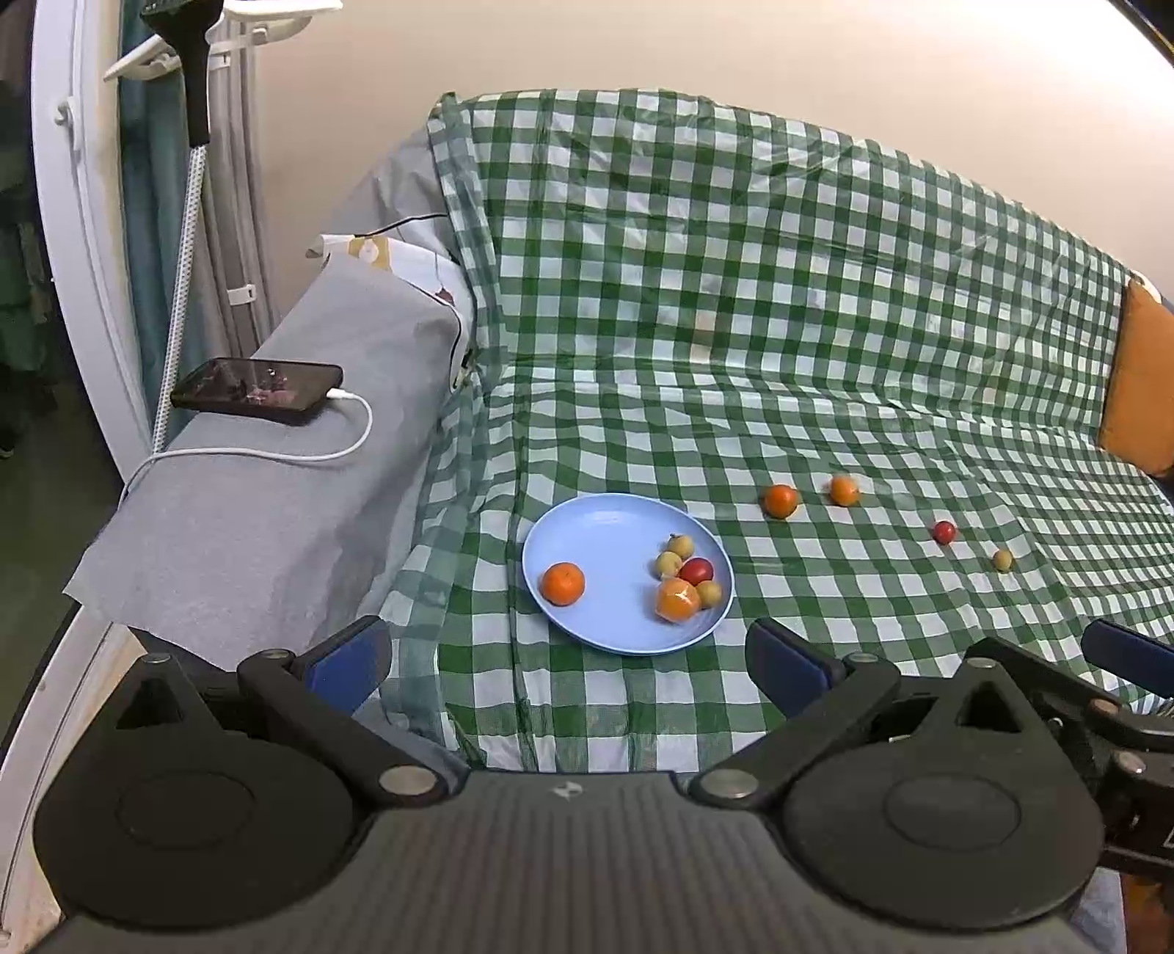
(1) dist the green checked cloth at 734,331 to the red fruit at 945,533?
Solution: 0.436 m
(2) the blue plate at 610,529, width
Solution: 0.195 m
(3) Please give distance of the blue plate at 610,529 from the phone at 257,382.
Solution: 0.360 m
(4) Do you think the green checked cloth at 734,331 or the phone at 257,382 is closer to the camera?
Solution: the phone
